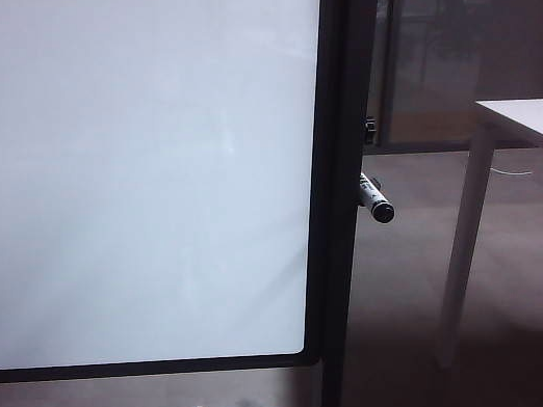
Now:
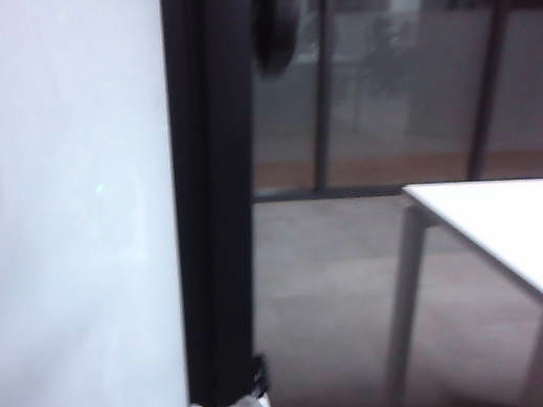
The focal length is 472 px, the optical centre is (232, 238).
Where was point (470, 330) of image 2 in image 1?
[533, 272]
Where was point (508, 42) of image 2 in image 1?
out of view
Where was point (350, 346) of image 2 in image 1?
[408, 281]
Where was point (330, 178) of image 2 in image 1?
[392, 133]
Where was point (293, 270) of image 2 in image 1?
hidden
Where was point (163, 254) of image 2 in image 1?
[307, 15]
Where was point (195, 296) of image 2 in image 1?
[327, 49]
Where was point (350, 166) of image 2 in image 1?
[414, 121]
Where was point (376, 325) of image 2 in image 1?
[435, 265]
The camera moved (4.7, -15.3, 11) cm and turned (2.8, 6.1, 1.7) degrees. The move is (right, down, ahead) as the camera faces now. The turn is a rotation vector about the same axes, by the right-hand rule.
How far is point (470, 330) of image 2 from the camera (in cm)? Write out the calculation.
Same point in image 1: (533, 272)
Lens distortion: small
Corrected for the turn = (533, 272) rotated by (-2.8, -6.1, -1.7) degrees = (469, 285)
Disparity in y = 285 - 330 = -45 px
Pixels from centre = 285 - 238 = 47 px
Depth = (focal length · move down - pixels from centre · move ahead) / disparity = (472 · (-15.3) - 47 · 11) / (-45) = (-7221.6 - 517) / (-45) = -7738.6 / (-45) = 172.0 cm
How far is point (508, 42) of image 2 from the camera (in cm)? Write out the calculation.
Same point in image 1: out of view, so can't triangulate
Estimated depth ≈ 262.3 cm
